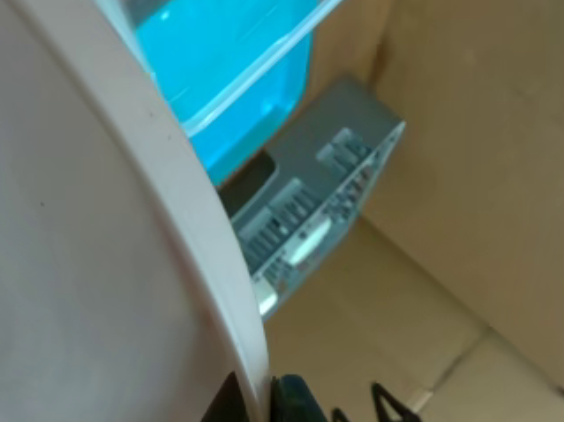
[request] Depth estimate for the spot at (525,378), please.
[reply] 1.32 m.
[request] Depth estimate for the spot at (492,421), please.
[reply] 1.29 m.
[request] Depth estimate for the spot at (471,211), please.
[reply] 0.97 m.
[request] Depth estimate for the spot at (340,389), please.
[reply] 1.28 m.
[request] Depth estimate for the spot at (423,332), please.
[reply] 1.32 m.
[request] Depth estimate for the spot at (304,216), please.
[reply] 0.69 m.
[request] What's the distance to the spot at (538,105) from the camera position?
[reply] 0.67 m.
